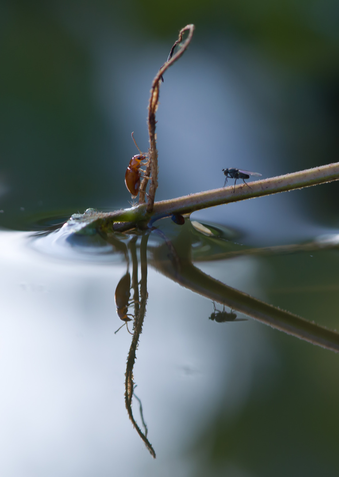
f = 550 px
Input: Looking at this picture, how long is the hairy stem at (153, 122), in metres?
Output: Estimated 0.013 metres.
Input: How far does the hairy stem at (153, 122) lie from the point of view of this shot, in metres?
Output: It's about 0.038 metres away.
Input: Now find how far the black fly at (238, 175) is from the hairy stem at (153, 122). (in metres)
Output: roughly 0.011 metres
